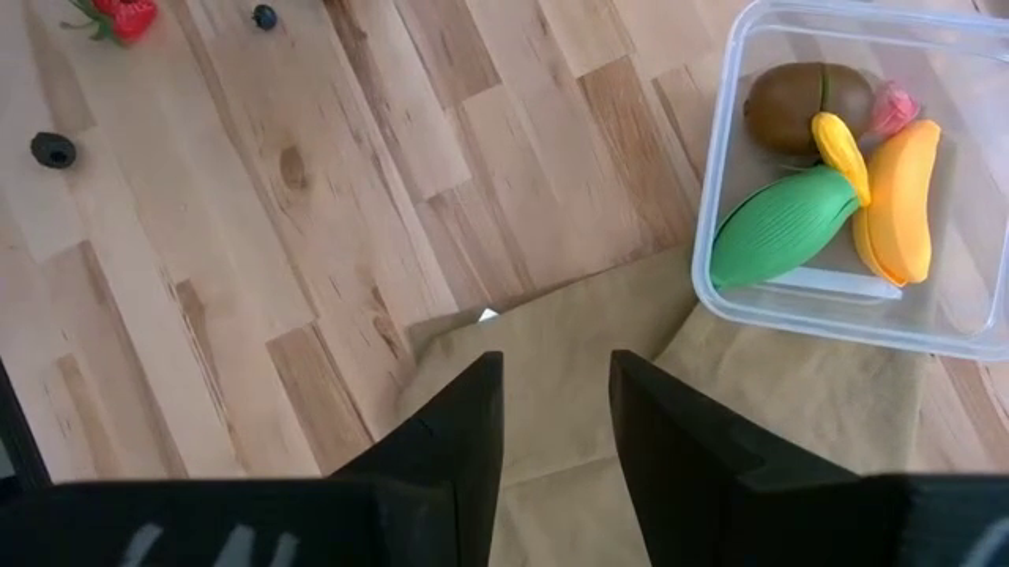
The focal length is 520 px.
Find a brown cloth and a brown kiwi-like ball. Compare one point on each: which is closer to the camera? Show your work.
Brown cloth: at (828, 391), depth ~ 32.7 cm
Brown kiwi-like ball: at (800, 88), depth ~ 27.9 cm
Comparison: 27.9 < 32.7
Closer: brown kiwi-like ball
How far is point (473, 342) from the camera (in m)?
0.329
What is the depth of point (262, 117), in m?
0.352
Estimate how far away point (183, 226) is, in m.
0.355
